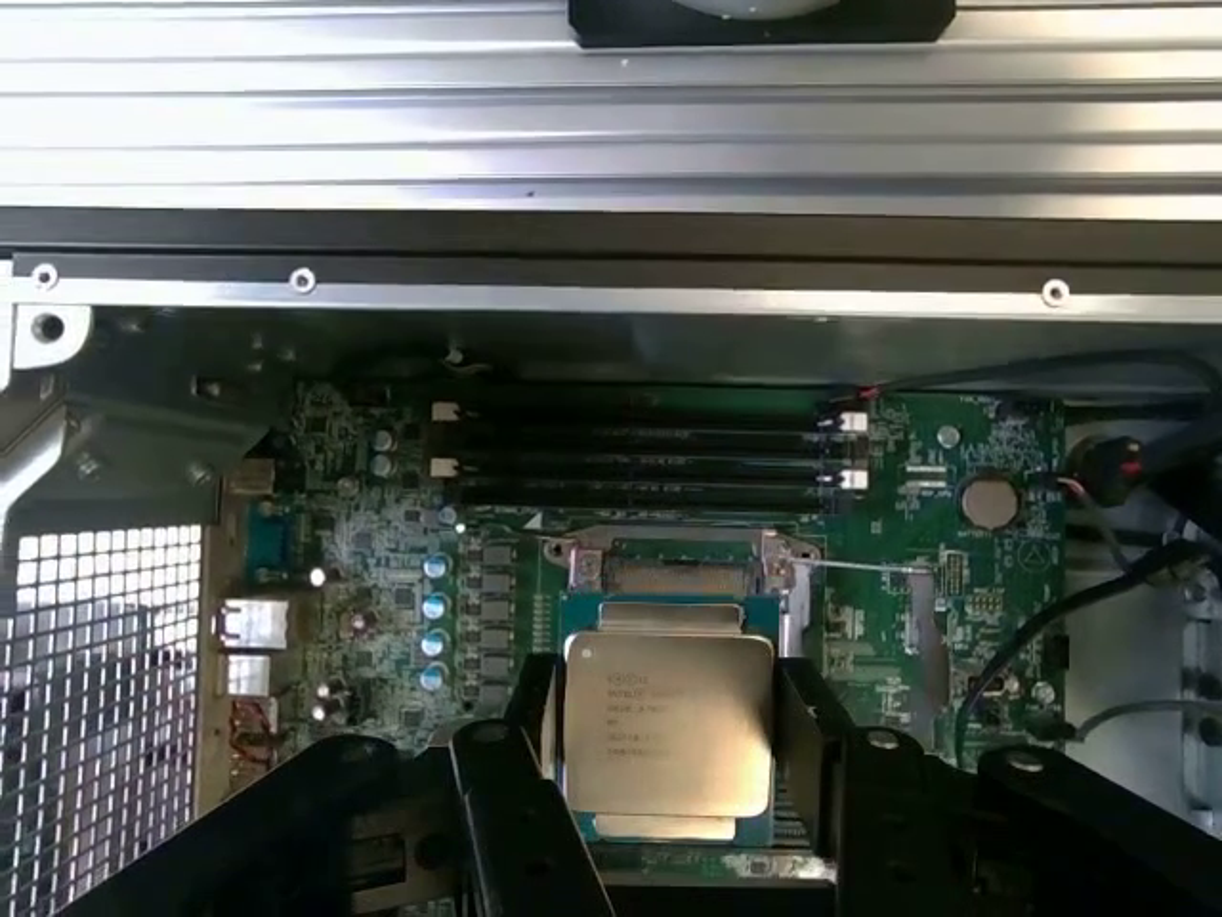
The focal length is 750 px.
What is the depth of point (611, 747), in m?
0.135
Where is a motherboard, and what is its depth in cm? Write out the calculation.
Pixel: (447, 526)
Edges: (245, 567), (1062, 569)
Span in the image = √((1062 − 245)² + (569 − 567)²) = 817 px
Actual span ≈ 31.0 cm
Distance from the camera = focal length × actual span / span in the image = 750 × 31.0 / 817 = 28.5 cm
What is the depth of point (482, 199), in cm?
32.4
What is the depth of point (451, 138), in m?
0.326
